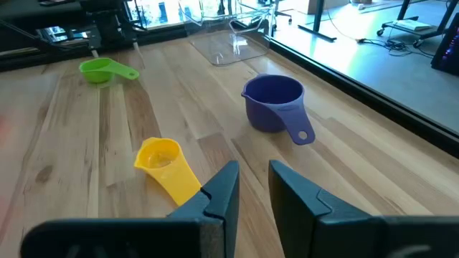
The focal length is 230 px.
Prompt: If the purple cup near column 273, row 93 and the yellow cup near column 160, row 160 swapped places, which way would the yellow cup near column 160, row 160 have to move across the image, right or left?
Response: Right

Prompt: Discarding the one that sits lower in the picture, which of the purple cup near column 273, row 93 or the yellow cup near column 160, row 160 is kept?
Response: The purple cup

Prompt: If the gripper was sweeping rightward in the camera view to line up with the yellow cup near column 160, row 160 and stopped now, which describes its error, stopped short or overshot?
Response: Overshot

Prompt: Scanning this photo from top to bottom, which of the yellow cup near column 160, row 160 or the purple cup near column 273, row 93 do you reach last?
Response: The yellow cup

